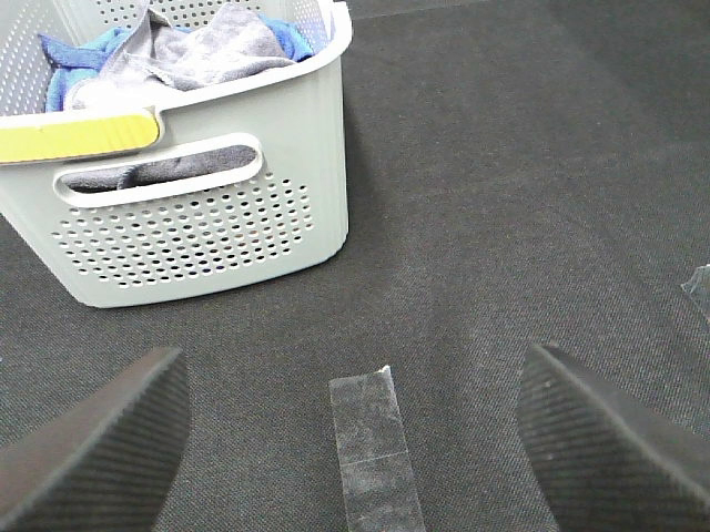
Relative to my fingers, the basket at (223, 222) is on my left.
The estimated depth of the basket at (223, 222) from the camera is 15.0in.
